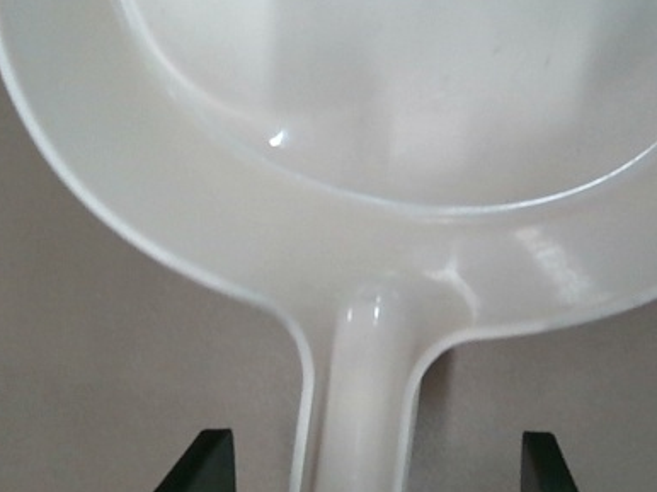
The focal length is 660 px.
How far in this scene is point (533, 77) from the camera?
203 millimetres

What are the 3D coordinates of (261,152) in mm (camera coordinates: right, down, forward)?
(-22, -32, 226)

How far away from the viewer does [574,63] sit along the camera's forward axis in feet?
0.654

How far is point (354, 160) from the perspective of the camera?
222 mm

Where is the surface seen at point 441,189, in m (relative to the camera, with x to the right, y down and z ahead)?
(0.038, -0.019, 0.218)

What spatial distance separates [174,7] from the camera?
0.722 ft

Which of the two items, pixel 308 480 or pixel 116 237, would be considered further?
pixel 116 237

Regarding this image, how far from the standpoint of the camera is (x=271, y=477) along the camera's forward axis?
0.261 metres

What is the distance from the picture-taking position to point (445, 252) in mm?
212

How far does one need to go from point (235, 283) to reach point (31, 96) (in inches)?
2.82

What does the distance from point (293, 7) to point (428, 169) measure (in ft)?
0.222

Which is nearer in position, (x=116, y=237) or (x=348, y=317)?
(x=348, y=317)

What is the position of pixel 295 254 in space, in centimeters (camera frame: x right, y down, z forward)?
(-1.0, 0.3, 20.6)

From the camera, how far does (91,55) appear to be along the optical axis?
0.206 meters

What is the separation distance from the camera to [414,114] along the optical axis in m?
0.214

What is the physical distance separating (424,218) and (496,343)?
2.01 inches

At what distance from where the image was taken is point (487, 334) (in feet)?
0.619

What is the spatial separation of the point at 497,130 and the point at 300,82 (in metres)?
0.067

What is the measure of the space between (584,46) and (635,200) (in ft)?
0.167

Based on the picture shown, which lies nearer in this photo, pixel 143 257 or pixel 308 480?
pixel 308 480

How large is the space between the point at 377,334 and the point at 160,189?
76mm
